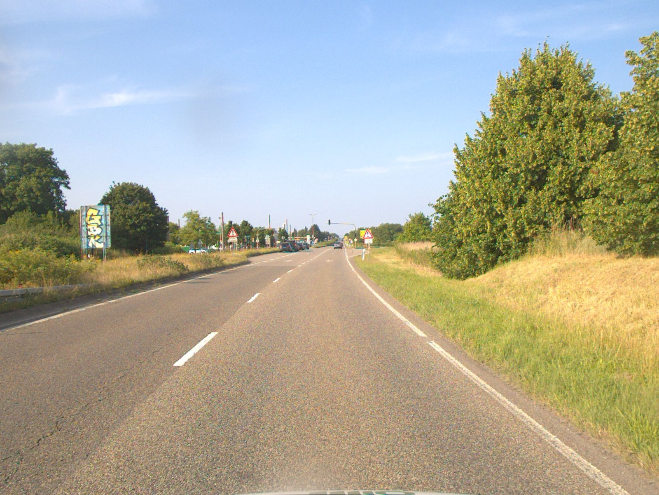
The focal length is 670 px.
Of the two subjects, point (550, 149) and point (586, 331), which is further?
point (550, 149)

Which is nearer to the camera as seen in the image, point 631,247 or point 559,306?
point 559,306

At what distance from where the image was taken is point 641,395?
5.86 metres

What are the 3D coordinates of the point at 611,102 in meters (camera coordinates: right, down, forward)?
(10.72, -5.25, 25.30)

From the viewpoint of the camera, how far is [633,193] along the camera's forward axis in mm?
14350

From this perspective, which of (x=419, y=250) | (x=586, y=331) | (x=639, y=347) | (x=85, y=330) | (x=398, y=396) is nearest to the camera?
(x=398, y=396)

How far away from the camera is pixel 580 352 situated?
834 cm

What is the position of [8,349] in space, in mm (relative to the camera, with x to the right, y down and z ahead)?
(-4513, 1358, 9322)

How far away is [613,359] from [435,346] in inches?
112

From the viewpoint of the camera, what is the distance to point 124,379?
736 centimetres

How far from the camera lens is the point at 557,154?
82.7 ft

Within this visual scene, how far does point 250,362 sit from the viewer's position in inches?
331

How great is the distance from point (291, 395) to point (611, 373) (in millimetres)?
3278

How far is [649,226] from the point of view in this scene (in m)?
14.1

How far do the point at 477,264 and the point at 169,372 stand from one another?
19909 millimetres

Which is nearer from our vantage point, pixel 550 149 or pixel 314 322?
pixel 314 322

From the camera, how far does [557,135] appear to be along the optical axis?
24999mm

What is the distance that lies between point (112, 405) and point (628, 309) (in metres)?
8.09

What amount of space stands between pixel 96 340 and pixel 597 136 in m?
20.2

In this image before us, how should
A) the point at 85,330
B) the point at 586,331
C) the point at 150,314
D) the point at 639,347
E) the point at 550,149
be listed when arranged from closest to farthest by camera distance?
the point at 639,347 → the point at 586,331 → the point at 85,330 → the point at 150,314 → the point at 550,149

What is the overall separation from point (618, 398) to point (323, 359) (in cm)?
388

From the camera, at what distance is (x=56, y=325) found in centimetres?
1201

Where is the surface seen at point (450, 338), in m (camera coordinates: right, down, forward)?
(1.97, 1.41, 10.83)
